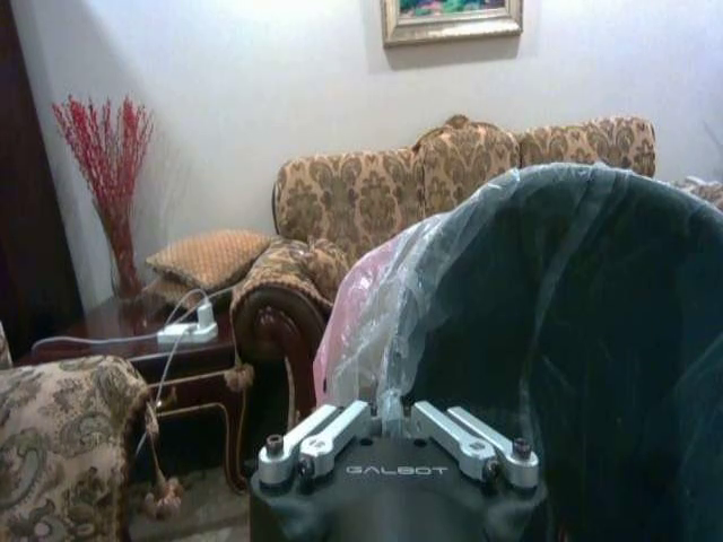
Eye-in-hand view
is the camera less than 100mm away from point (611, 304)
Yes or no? No
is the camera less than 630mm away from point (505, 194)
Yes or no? Yes
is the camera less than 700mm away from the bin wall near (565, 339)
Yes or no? Yes
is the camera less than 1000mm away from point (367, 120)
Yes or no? No
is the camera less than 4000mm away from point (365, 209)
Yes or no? Yes
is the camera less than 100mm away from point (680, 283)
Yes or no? No
